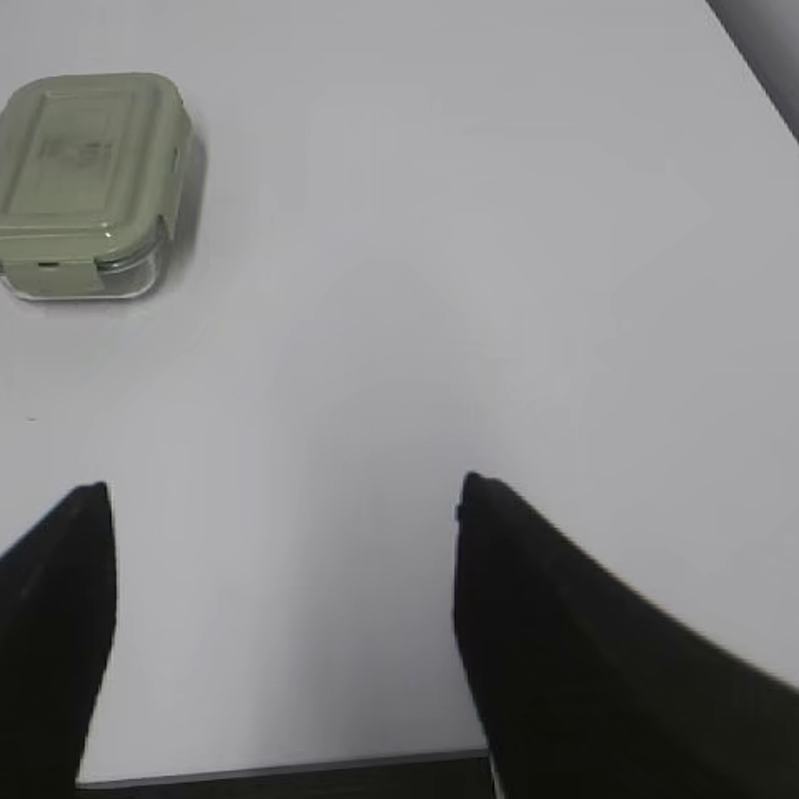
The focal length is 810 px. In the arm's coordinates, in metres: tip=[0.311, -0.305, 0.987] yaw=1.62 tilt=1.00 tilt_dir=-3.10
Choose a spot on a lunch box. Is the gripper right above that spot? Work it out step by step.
Lunch box: at (79, 180)
Going straight down, the gripper lands at: (277, 762)
Gap right in the picture ≈ -0.097 m
Gap up in the picture ≈ 0.264 m
Picture right, in the arm's axes = (cos(yaw), sin(yaw)) = (cos(1.62), sin(1.62)) = (-0.049, 0.999)
Picture up, in the arm's axes = (-sin(yaw), cos(yaw)) = (-0.999, -0.049)
Move = gap right × picture right + gap up × picture up = -0.097 × (-0.049, 0.999) + 0.264 × (-0.999, -0.049) = (-0.259, -0.110) m
Goal = tip + move = (0.311, -0.305) + (-0.259, -0.110) = (0.052, -0.415) m
Distance to move = √((-0.259)² + (-0.110)²) = 0.281 m
Lined up (within 0.02 m)? 0.281 ≥ 0.02, so no
